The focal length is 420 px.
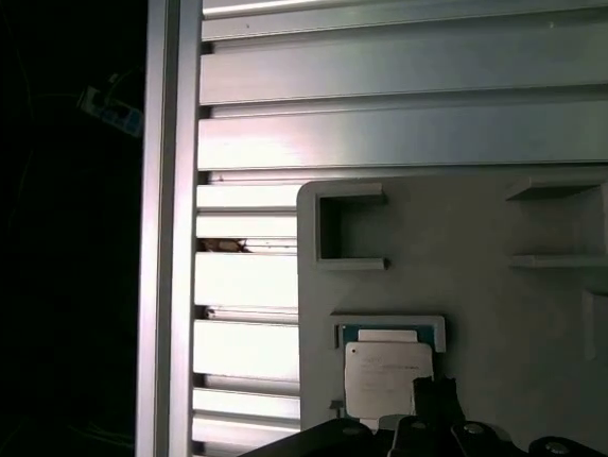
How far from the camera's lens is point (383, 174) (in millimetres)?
223

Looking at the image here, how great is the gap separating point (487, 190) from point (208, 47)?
180 millimetres

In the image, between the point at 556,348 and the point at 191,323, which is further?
the point at 191,323

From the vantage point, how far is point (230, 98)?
24.8 centimetres

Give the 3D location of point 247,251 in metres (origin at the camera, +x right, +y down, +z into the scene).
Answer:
(-0.032, 0.013, 0.240)

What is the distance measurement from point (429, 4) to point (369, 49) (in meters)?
0.038

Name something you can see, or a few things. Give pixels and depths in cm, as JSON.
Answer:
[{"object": "cpu", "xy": [388, 382], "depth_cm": 19.5}]

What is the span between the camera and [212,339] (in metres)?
0.239

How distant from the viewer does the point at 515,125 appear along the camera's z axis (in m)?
0.207

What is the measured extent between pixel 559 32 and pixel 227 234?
0.653 ft

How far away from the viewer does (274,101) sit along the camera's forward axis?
0.240 metres

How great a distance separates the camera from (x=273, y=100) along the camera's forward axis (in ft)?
0.785

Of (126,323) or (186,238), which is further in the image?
(126,323)

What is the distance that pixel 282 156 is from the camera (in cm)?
23.7

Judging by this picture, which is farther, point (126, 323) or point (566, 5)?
point (126, 323)

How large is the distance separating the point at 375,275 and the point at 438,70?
11.1cm

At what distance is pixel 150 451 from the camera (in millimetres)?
239

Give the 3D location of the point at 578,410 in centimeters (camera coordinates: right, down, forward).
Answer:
(12.5, 8.3, 18.7)
